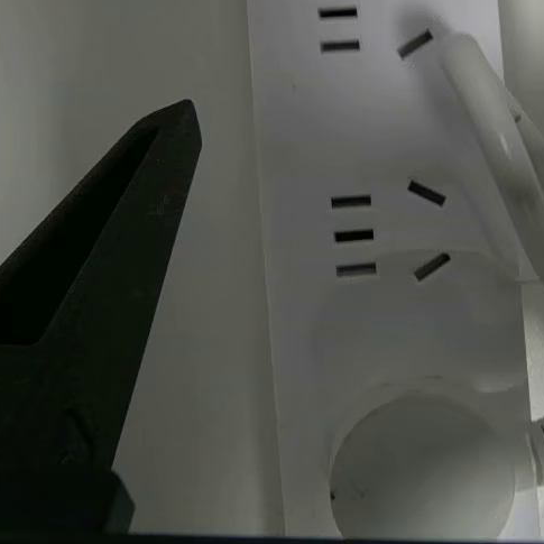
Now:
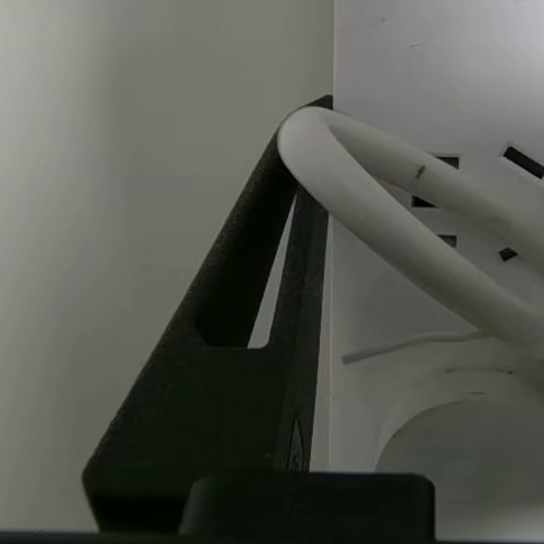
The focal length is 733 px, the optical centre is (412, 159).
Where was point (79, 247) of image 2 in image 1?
hidden
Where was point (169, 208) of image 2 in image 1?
hidden
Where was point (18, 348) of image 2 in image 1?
out of view
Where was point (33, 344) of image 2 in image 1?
out of view
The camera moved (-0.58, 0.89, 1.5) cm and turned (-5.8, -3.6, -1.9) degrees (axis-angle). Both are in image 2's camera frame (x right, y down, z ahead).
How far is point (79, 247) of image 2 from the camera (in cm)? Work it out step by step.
In image 1: hidden, so can't triangulate
Depth ~ 16.6 cm
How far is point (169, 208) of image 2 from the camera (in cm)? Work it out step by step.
In image 1: hidden, so can't triangulate
Depth ~ 16.7 cm
